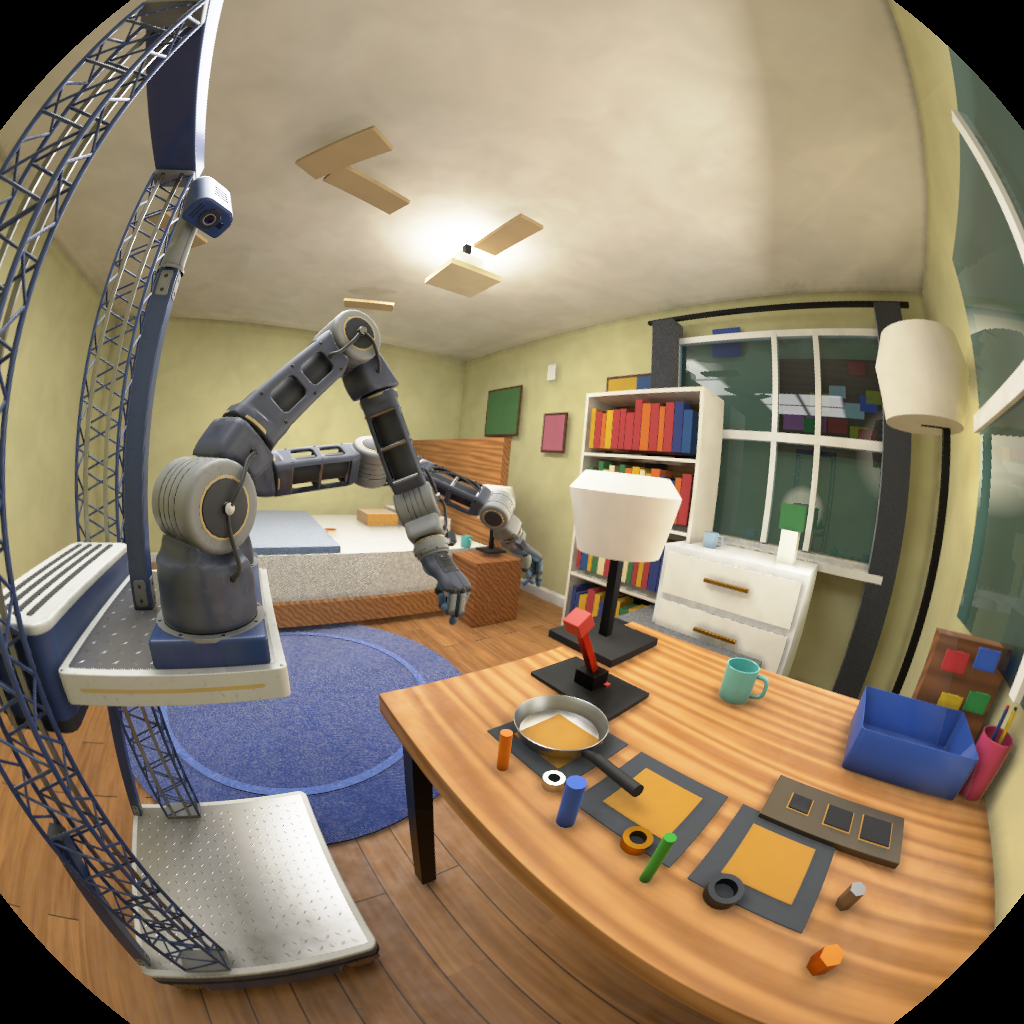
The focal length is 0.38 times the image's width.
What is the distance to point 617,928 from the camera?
0.776 feet

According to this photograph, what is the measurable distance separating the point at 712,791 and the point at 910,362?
1.457 metres

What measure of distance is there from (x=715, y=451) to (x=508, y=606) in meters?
1.943

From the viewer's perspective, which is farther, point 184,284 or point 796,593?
point 184,284

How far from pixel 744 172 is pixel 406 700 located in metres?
2.288

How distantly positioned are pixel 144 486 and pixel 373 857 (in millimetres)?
1220

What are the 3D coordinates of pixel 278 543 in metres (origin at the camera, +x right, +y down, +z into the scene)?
(-1.613, 0.218, 2.318)

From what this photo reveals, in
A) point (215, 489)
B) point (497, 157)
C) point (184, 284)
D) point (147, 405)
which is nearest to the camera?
point (215, 489)

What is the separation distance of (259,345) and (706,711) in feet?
15.914

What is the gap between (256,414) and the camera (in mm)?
410

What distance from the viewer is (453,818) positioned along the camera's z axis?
41.75 inches

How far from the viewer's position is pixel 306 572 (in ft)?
7.691

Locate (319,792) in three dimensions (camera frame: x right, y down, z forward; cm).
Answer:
(-70.8, 103.2, 102.6)

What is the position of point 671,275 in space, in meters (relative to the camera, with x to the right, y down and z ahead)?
(1.097, -1.627, 2.145)

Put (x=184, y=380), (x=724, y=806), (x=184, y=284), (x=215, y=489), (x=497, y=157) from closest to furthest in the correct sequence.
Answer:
(x=215, y=489) → (x=724, y=806) → (x=497, y=157) → (x=184, y=284) → (x=184, y=380)

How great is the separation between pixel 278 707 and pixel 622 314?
12.226 feet

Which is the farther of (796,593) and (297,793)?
(796,593)

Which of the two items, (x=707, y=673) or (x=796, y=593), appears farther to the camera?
(x=796, y=593)

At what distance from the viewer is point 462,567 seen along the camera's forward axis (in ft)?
9.643

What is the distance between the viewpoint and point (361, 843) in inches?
34.00

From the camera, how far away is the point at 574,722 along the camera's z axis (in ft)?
2.221

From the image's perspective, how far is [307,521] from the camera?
3.242 metres

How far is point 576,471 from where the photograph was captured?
3.542 meters
